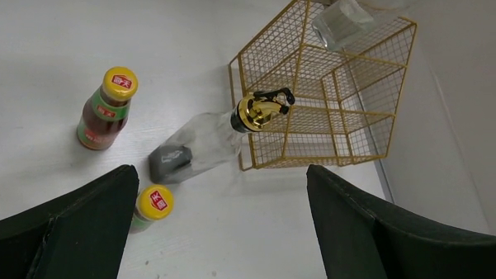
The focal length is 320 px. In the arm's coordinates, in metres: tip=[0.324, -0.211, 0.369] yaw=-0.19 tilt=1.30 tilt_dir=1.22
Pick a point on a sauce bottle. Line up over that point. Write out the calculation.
Sauce bottle: at (106, 111)
Spot straight below the gripper: (101, 230)
Error right in the picture ≈ -0.033 m
Error up in the picture ≈ 0.112 m
Picture right, in the arm's axes = (cos(yaw), sin(yaw)) = (cos(-0.19), sin(-0.19)) = (0.982, -0.189)
Picture up, in the arm's axes = (-sin(yaw), cos(yaw)) = (0.189, 0.982)
Move = error right × picture right + error up × picture up = -0.033 × (0.982, -0.189) + 0.112 × (0.189, 0.982) = (-0.011, 0.116) m
New position = tip + move = (0.324, -0.211) + (-0.011, 0.116) = (0.313, -0.095) m
Distance to move = √((-0.011)² + 0.116²) = 0.117 m
Lined up before the move (within 0.02 m)? 0.117 ≥ 0.02, so no
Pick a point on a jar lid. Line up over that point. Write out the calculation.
Jar lid: at (120, 82)
Spot straight below the gripper: (101, 230)
Error right in the picture ≈ -0.028 m (measured parallel to the ground, though from here the point appears right of the landing spot)
Error up in the picture ≈ 0.124 m
Picture right, in the arm's axes = (cos(yaw), sin(yaw)) = (cos(-0.19), sin(-0.19)) = (0.982, -0.189)
Picture up, in the arm's axes = (-sin(yaw), cos(yaw)) = (0.189, 0.982)
Move = error right × picture right + error up × picture up = -0.028 × (0.982, -0.189) + 0.124 × (0.189, 0.982) = (-0.004, 0.127) m
New position = tip + move = (0.324, -0.211) + (-0.004, 0.127) = (0.320, -0.084) m
Distance to move = √((-0.004)² + 0.127²) = 0.127 m
Lined up before the move (within 0.02 m)? 0.127 ≥ 0.02, so no
